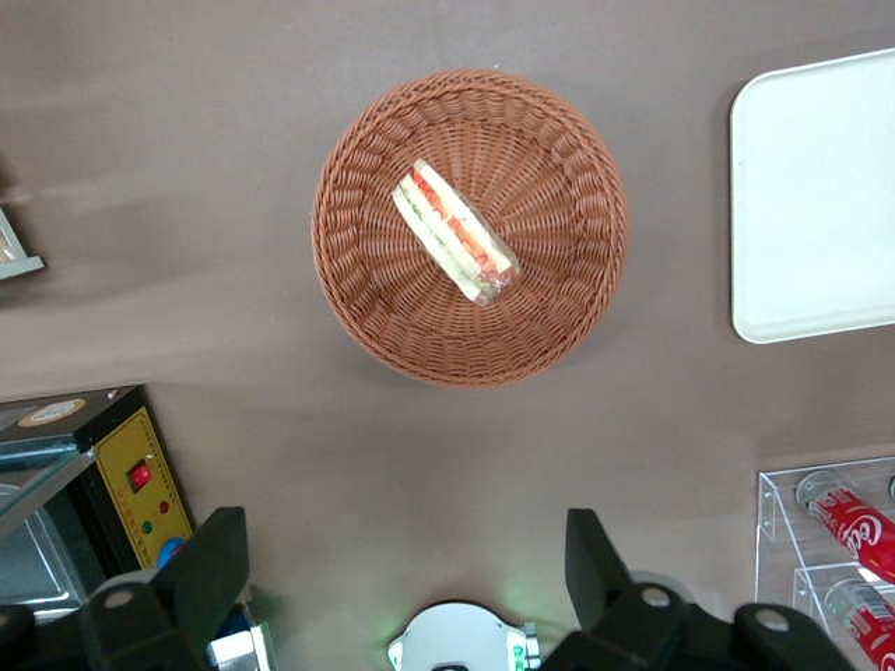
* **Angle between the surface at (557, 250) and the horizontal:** 0 degrees
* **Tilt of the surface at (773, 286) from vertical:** 89 degrees
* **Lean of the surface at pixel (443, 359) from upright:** 32 degrees
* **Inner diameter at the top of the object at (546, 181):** 274 millimetres
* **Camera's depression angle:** 71 degrees
